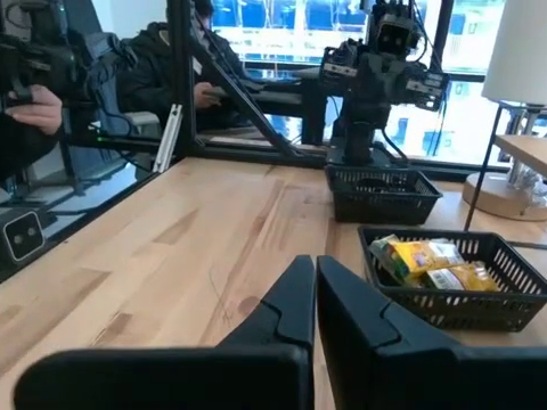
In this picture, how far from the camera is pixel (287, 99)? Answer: 123.5 centimeters.
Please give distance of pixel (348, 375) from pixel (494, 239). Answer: 38.7 centimeters.
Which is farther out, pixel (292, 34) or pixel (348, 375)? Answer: Pixel (292, 34).
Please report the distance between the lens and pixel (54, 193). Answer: 269.8 centimeters.
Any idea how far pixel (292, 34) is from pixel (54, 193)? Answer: 229.7 centimeters.
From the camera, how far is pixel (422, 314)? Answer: 32.2 centimeters.
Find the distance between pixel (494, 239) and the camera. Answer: 38.9 centimeters.
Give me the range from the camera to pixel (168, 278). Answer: 39.2 centimeters.
